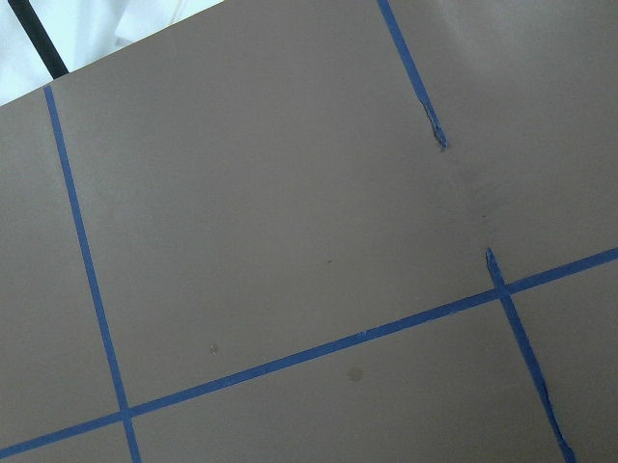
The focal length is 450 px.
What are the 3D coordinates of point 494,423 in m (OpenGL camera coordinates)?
(0.167, -0.171, -0.404)

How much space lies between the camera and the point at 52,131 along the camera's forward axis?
21.01 inches

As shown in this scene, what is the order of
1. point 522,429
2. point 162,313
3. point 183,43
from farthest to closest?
point 183,43 > point 162,313 > point 522,429

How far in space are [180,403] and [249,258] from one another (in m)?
0.167

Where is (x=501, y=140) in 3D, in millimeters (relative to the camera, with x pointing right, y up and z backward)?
(185, 90, -431)

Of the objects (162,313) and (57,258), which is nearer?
(162,313)

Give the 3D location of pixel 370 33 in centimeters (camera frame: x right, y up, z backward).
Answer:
(6.4, 21.0, -47.0)

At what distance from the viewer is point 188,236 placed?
48.5cm

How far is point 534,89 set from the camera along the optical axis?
43.1cm

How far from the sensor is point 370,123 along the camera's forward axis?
45.9cm

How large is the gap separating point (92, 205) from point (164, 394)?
226mm

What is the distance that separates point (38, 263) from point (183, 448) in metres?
0.268

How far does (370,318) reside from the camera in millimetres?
437

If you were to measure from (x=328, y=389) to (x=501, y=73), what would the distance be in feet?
1.153

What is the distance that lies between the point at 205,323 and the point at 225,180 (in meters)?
0.153

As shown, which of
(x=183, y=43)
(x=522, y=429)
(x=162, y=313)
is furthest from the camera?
(x=183, y=43)

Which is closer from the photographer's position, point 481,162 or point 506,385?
point 506,385

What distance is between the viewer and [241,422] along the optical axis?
1.479 feet

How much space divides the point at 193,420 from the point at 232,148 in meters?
0.288

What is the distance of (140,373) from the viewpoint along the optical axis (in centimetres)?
47.8

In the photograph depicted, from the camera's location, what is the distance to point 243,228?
0.473 metres

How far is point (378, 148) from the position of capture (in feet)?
1.491

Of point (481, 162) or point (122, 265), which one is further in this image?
point (122, 265)
